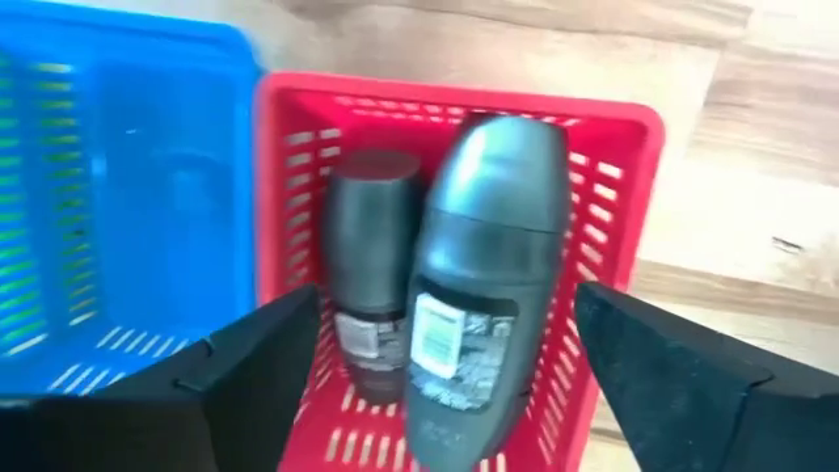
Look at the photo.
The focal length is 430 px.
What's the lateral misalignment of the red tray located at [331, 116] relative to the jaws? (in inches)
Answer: Roughly 1.6 in to the left.
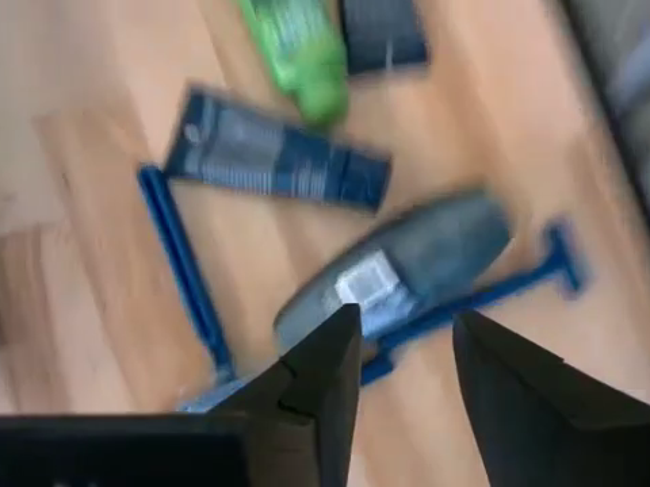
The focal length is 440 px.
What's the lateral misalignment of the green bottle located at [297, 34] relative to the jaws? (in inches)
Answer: Roughly 1.7 in to the left.
